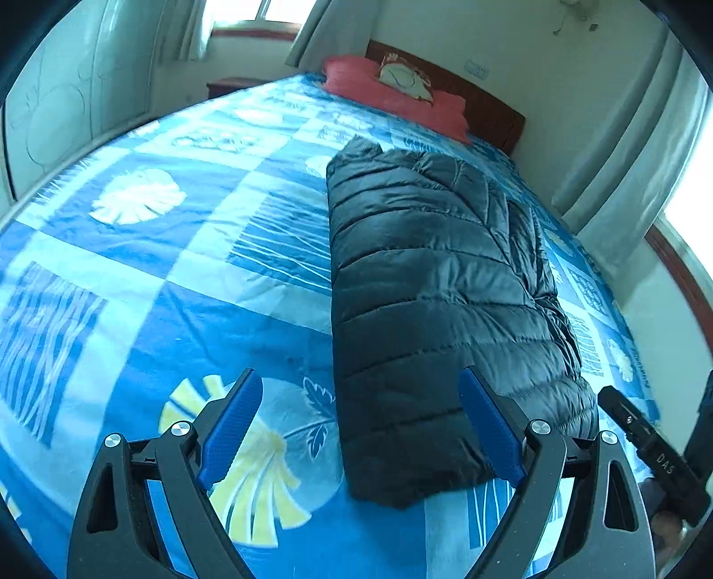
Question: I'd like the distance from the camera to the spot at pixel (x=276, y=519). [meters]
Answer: about 0.124 meters

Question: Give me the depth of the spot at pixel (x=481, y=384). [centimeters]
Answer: about 9.6 centimeters

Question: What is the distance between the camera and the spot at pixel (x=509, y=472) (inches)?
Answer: about 2.4 inches

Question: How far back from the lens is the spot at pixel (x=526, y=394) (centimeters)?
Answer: about 14.2 centimeters

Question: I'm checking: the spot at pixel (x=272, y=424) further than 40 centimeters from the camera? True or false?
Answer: false

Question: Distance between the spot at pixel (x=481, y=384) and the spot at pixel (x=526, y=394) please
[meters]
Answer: about 0.079 meters

